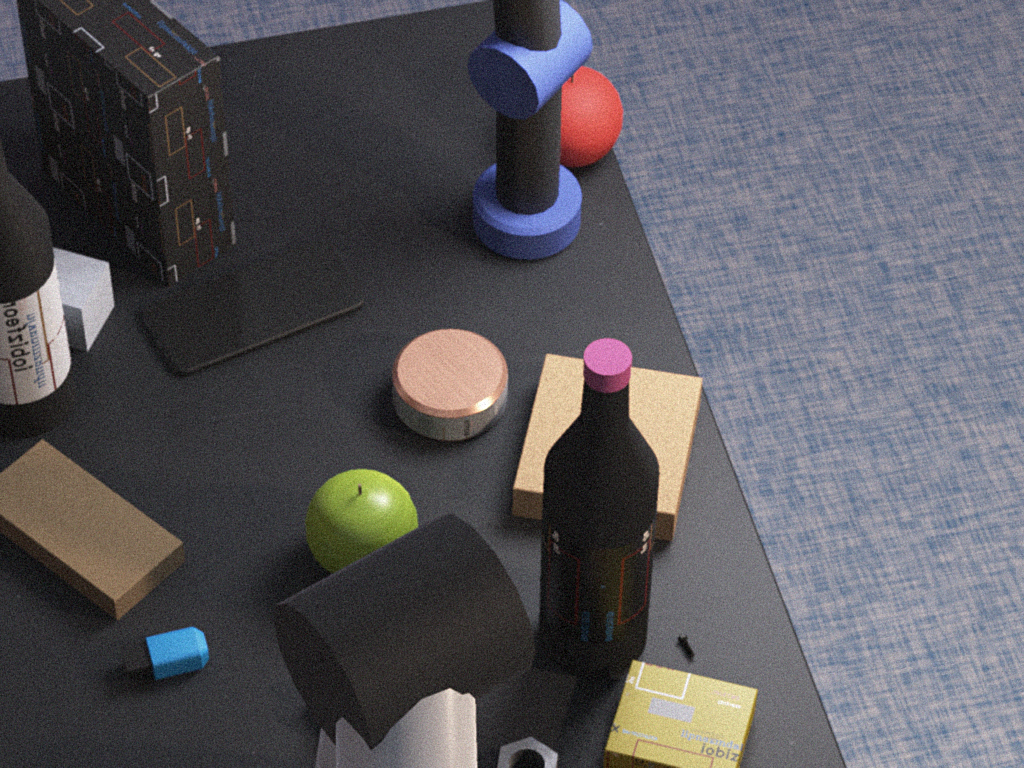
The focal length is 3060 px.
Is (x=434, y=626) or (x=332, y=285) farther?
(x=332, y=285)

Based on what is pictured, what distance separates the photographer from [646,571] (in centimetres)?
205.3

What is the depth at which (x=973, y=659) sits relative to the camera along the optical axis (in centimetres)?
310.6

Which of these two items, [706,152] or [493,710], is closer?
[493,710]

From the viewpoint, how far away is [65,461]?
2.21 meters

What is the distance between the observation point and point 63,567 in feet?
7.06

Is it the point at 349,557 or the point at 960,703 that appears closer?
the point at 349,557

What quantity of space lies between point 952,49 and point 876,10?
10.9cm

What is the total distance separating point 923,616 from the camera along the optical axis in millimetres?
3139

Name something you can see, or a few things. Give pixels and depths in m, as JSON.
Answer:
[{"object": "plug", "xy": [166, 654], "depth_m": 2.104}, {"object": "box", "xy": [133, 125], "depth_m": 2.232}]

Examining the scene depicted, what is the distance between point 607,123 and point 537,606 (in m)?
0.43

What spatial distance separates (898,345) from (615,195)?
1.03m

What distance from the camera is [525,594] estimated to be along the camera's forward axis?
85.17 inches

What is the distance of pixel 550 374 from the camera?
2.25 meters

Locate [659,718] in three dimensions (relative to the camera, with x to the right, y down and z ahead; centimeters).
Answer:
(10.0, 22.6, 206.6)

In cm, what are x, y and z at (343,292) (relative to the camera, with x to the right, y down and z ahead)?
(-12.8, -7.0, 233.1)

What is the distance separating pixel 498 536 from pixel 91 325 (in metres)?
0.36

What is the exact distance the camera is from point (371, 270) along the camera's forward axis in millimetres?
2357
